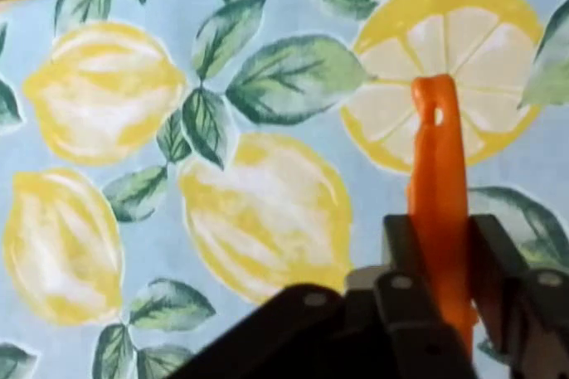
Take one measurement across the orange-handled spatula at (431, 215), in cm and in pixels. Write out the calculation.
True span ≈ 1.5 cm
Edges: (410, 217), (467, 214)
Span in the image = sqrt((467 - 410)^2 + (217 - 214)^2) = 57 px
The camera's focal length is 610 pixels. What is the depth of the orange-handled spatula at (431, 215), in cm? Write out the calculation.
Distance from the camera = focal length * true span / span in the image = 610 * 1.5 / 57 = 16.1 cm
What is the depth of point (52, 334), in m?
0.283
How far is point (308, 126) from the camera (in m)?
0.245
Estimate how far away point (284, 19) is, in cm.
25.4
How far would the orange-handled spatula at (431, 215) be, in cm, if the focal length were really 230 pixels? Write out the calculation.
Distance from the camera = focal length * true span / span in the image = 230 * 1.5 / 57 = 6.1 cm
